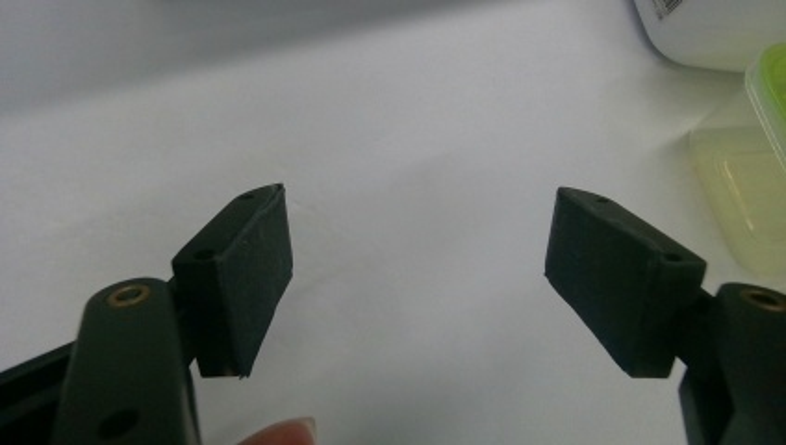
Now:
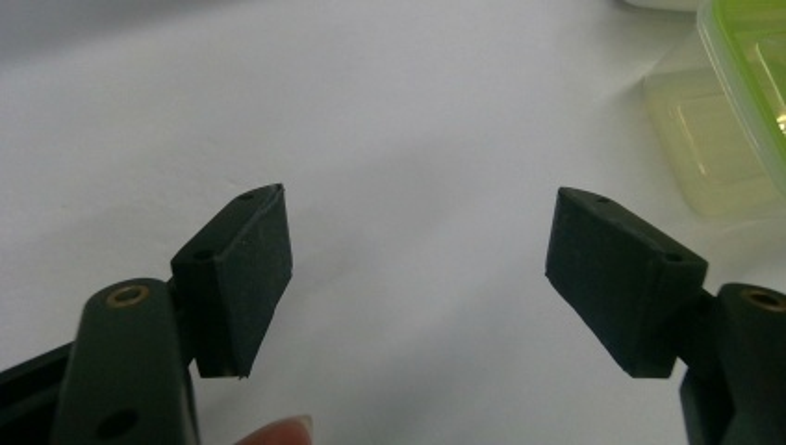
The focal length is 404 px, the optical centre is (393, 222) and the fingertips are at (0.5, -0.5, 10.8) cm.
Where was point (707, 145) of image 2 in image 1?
[755, 201]
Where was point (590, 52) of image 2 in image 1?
[635, 106]
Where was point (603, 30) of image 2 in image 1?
[649, 86]
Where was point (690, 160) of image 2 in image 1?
[737, 215]
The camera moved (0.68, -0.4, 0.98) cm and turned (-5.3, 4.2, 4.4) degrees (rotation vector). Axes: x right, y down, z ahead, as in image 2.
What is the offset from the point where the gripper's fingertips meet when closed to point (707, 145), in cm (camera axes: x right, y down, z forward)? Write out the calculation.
Match in image 1: (755, 201)
Lens distortion: small
Corrected for the turn = (755, 201) rotated by (5.3, -4.2, -4.4) degrees = (705, 140)
Shift in y = 140 - 145 = -5 px, too small to triangulate
Estimated depth ~ 19.1 cm
Right of the camera ~ 15.0 cm
Down from the camera ~ -3.7 cm
From the fingertips = (right, down, depth) - fingertips = (15.0, -3.7, 19.1) - (0.5, -0.5, 10.8) = (14.5, -3.2, 8.3) cm
Would closing now pinch that exact spot? no
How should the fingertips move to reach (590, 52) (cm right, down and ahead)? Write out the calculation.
Match in image 1: (635, 106)
Lens distortion: small
Corrected for the turn = (635, 106) rotated by (5.3, -4.2, -4.4) degrees = (593, 53)
Shift in x = 593 - 590 = 3 px, too small to triangulate
Estimated depth ~ 21.1 cm
Right of the camera ~ 10.4 cm
Down from the camera ~ -9.0 cm
From the fingertips = (right, down, depth) - fingertips = (10.4, -9.0, 21.1) - (0.5, -0.5, 10.8) = (9.9, -8.5, 10.3) cm
Would closing now pinch that exact spot? no
